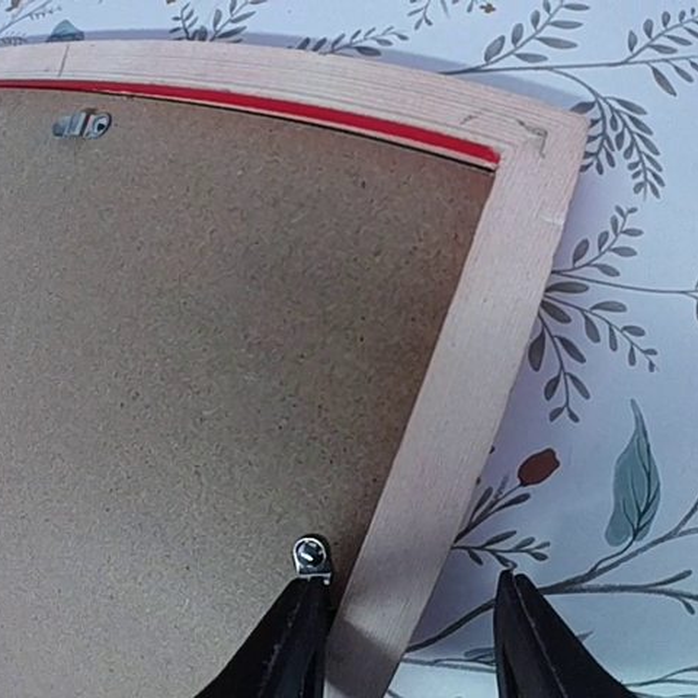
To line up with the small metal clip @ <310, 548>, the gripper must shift left.
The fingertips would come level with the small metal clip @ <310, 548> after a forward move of 1 cm.
